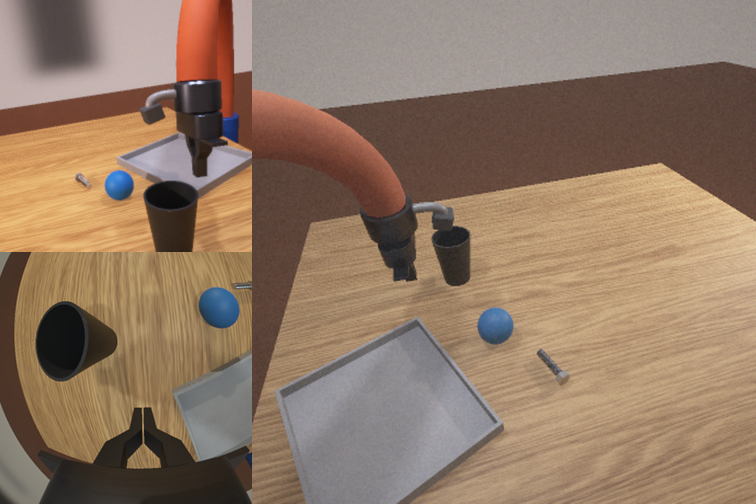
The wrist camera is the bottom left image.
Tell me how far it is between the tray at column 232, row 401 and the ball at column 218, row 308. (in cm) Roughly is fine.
About 16 centimeters apart.
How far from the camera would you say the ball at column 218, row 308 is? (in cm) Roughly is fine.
Approximately 8 centimeters.
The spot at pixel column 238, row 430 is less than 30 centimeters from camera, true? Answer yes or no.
Yes.
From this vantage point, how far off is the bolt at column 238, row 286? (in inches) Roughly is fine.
I'd estimate 3 inches.
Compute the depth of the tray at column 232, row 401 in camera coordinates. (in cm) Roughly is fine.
Around 14 centimeters.
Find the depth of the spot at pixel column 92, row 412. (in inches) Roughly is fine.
Maybe 9 inches.
